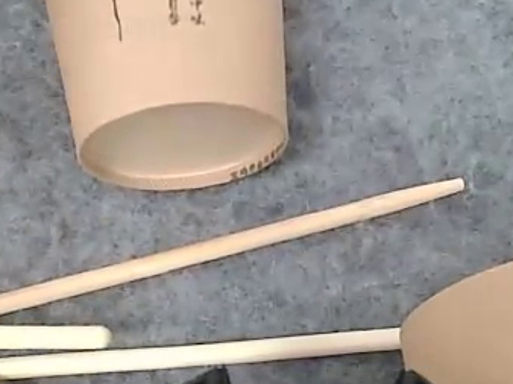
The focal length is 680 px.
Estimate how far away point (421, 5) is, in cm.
21.6
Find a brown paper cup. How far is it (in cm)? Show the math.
Position in the image: (166, 6)
Opposite edges: (59, 56), (283, 46)
Span in the image = √((283 − 59)² + (56 − 46)²) = 224 px
True span ≈ 5.4 cm
Distance = focal length × true span ÷ span in the image = 680 × 5.4 ÷ 224 = 16.4 cm
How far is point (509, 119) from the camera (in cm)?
20.1
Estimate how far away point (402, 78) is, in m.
0.206
